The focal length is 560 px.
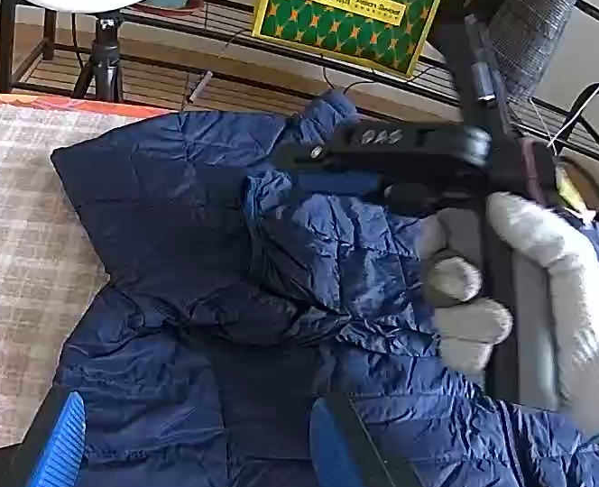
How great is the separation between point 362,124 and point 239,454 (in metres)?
0.189

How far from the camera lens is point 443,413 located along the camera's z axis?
1.137 ft

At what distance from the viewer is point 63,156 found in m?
0.417

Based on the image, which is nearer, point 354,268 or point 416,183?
point 416,183

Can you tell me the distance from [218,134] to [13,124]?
0.205m

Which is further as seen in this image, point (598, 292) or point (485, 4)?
point (485, 4)

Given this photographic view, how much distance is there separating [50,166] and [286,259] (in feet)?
0.760

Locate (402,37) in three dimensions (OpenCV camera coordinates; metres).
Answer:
(0.214, -0.399, 1.022)

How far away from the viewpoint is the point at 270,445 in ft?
0.951

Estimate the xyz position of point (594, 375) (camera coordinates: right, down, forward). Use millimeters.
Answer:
(149, 62, 243)

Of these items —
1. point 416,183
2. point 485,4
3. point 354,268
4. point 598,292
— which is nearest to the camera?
point 598,292

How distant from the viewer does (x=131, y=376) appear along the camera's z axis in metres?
0.292

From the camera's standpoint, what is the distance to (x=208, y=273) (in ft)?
1.178

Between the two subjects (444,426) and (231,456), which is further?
(444,426)

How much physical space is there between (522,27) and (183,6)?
0.651m

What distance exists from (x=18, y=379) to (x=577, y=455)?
15.10 inches

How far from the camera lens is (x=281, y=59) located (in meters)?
1.374

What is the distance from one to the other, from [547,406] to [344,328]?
15.1 centimetres

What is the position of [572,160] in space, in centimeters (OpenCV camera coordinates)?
(94.0, -28.3, 171.2)

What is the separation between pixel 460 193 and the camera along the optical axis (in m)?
0.288

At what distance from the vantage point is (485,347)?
0.270m

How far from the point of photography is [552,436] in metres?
0.360

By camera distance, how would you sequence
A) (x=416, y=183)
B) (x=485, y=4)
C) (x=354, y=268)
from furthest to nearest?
(x=485, y=4)
(x=354, y=268)
(x=416, y=183)
